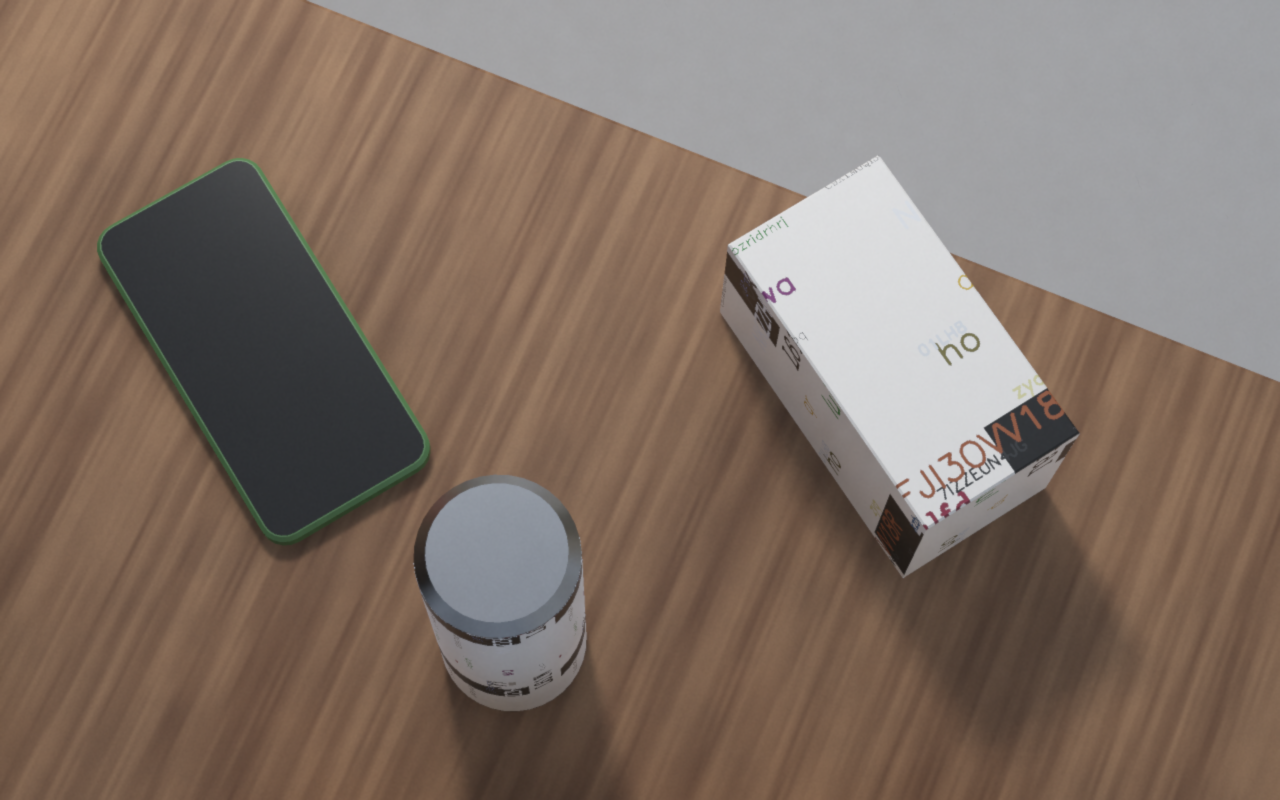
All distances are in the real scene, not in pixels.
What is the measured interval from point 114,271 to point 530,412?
0.168 metres

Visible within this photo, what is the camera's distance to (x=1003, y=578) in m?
0.888

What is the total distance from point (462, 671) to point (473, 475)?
3.96 inches

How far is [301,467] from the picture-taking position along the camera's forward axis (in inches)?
35.02

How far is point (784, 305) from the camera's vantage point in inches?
33.23

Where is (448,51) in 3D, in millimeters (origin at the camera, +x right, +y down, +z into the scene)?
(-140, -256, 1756)

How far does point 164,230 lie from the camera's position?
3.012 feet

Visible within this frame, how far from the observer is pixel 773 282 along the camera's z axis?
84.7 centimetres

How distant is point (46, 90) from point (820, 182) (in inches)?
34.02

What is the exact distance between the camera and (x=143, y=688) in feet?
2.861

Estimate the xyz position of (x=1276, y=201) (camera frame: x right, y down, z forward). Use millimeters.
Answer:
(459, -143, 1726)

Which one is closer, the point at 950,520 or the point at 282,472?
the point at 950,520

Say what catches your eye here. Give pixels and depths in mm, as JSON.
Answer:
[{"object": "can", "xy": [504, 590], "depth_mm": 747}]

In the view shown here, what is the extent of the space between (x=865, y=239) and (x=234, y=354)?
24.2 centimetres

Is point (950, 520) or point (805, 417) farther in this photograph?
point (805, 417)

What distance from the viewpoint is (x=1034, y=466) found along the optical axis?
837 millimetres

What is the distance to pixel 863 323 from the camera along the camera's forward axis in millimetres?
842

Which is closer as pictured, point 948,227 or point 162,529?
point 162,529
